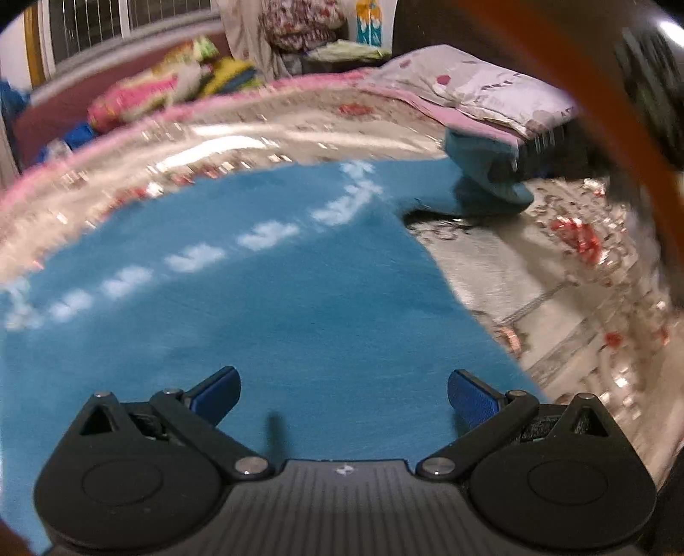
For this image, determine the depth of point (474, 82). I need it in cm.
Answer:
56.2cm.
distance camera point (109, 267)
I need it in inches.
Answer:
10.3in.
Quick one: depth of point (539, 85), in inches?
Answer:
19.5in.
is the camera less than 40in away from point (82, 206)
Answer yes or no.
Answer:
Yes.
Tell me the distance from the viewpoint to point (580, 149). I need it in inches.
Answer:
5.5in.
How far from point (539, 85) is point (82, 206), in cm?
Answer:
95.4cm.
